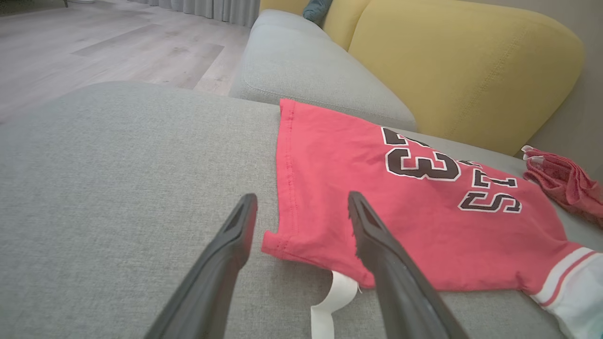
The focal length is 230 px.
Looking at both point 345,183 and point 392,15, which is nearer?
point 345,183

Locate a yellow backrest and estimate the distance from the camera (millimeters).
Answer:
(466, 61), 614 millimeters

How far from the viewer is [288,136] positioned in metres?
0.302

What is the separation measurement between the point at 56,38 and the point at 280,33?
1513 millimetres

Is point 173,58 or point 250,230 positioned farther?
point 173,58

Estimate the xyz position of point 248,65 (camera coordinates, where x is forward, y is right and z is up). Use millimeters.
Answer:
(679, -158, 341)

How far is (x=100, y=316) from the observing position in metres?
0.131

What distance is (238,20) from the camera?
317.9 centimetres

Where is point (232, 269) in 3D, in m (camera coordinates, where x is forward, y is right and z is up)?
(0.076, -0.023, -0.030)

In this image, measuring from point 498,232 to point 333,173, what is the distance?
7.47 inches

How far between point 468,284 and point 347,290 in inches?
4.98

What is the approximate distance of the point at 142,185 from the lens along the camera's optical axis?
0.666 feet

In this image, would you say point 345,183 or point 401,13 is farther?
point 401,13

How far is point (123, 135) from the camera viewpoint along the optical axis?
0.251 m

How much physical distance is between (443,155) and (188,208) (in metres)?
0.283

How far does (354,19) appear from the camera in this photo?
1.466 metres

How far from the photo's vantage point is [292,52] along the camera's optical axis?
2.759ft

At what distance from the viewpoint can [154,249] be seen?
0.166 meters
